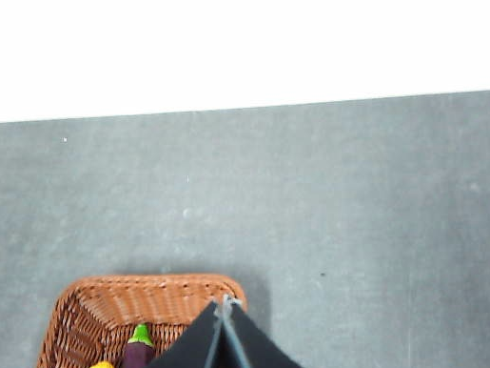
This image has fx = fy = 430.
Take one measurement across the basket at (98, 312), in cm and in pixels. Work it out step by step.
Actual size ≈ 18.3 cm
Edge pixels: (41, 349), (219, 274)
Apparent size = √((219 - 41)² + (349 - 274)²) = 193 px
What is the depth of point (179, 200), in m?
0.568
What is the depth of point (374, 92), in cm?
61.1
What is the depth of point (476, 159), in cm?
54.5
